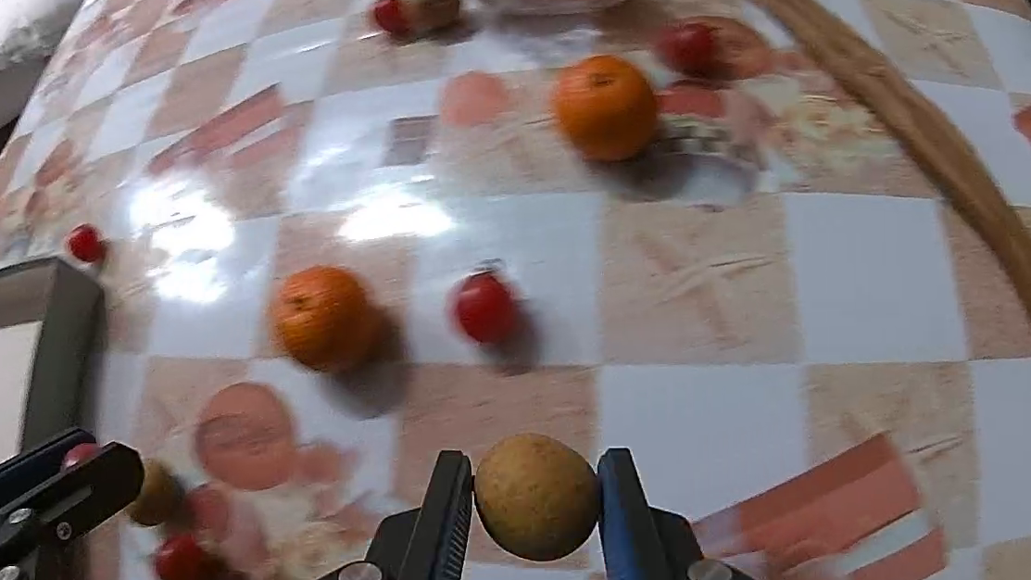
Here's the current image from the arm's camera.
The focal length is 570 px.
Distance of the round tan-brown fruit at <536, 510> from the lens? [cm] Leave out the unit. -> 10.3
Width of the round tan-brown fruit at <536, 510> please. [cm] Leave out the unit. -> 2.6
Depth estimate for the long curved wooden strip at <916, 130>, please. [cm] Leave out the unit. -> 17.1
